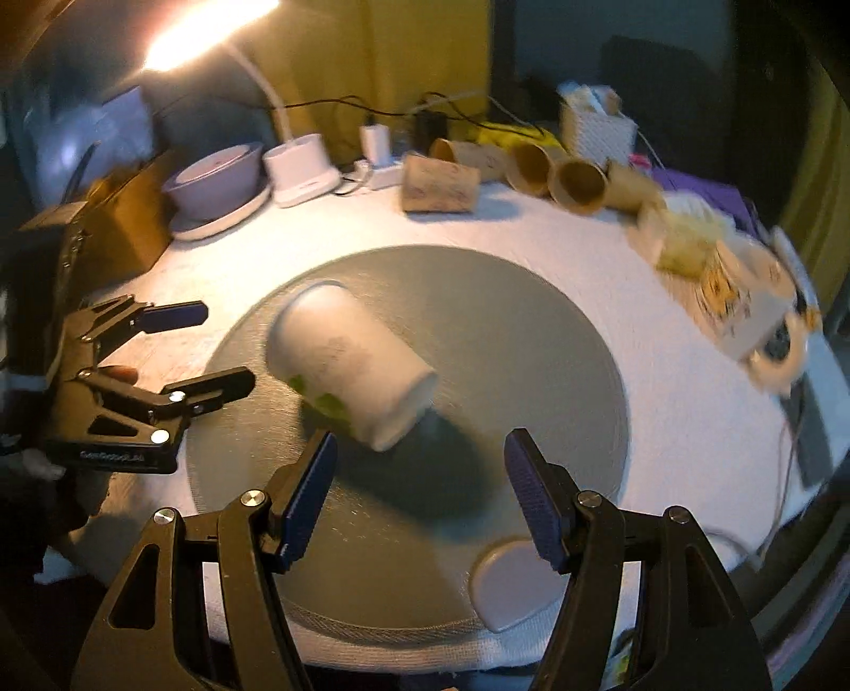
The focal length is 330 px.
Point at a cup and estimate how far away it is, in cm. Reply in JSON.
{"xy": [351, 366], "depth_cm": 15.1}
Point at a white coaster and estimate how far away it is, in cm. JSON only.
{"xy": [511, 582], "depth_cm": 12.5}
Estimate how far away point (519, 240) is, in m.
0.312
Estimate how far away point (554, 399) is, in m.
0.196
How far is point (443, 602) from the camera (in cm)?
12.7
